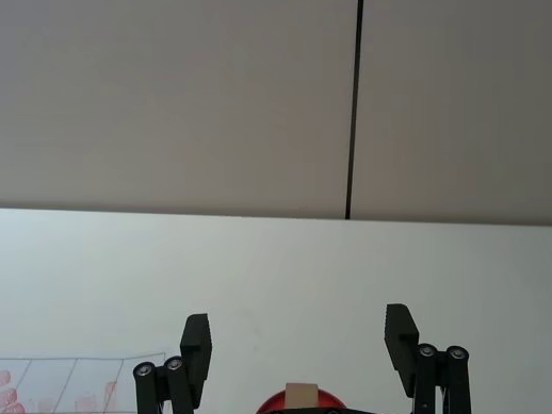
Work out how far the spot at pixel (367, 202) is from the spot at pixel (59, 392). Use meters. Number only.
0.305

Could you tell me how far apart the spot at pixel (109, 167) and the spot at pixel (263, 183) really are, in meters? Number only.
0.157

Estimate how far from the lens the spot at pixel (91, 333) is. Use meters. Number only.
0.312

